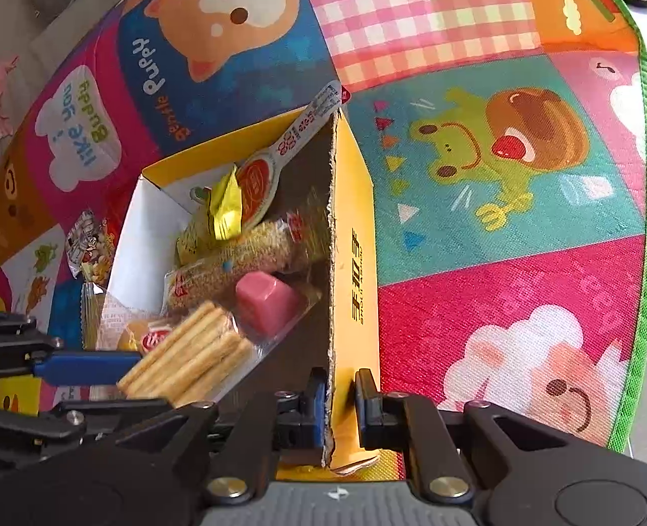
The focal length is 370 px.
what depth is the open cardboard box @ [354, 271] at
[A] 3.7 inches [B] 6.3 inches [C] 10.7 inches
B
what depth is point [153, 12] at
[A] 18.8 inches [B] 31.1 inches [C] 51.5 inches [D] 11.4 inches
D
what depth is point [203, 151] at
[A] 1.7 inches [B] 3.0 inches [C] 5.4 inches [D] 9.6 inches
D
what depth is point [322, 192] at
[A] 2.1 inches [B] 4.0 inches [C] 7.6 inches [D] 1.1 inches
C
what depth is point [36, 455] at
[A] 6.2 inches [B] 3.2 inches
B
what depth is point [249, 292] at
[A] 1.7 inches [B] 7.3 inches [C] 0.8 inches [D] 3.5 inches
B
